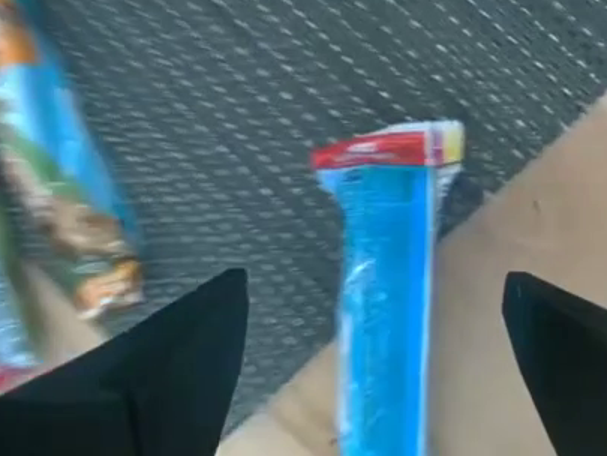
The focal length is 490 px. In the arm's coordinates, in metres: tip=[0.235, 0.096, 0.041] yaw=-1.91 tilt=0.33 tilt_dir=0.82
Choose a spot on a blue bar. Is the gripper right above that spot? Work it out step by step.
Blue bar: pixel (385, 303)
Where the gripper would land: (386, 295)
Error right in the image ≈ 0.000 m
Error up in the image ≈ -0.002 m
Image right, in the arm's axes = (cos(yaw), sin(yaw)) = (cos(-1.91), sin(-1.91)) = (-0.333, -0.943)
Image up, in the arm's axes = (-sin(yaw), cos(yaw)) = (0.943, -0.333)
Move = error right × image right + error up × image up = 0.000 × (-0.333, -0.943) + (-0.002) × (0.943, -0.333) = (-0.002, 0.001) m
New position = tip + move = (0.235, 0.096) + (-0.002, 0.001) = (0.233, 0.097) m
Distance to move = √((-0.002)² + 0.001²) = 0.002 m
Lined up (within 0.02 m)? 0.002 < 0.02, so yes
